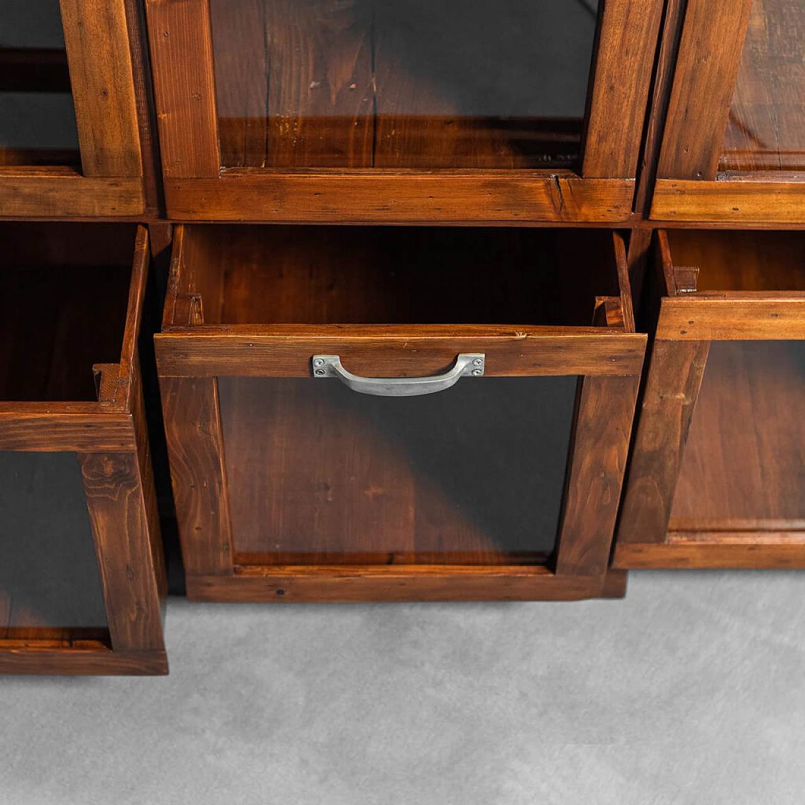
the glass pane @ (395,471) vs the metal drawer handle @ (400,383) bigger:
the glass pane
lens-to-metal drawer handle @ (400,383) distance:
1.52 metres
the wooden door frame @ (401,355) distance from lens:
1.52 metres
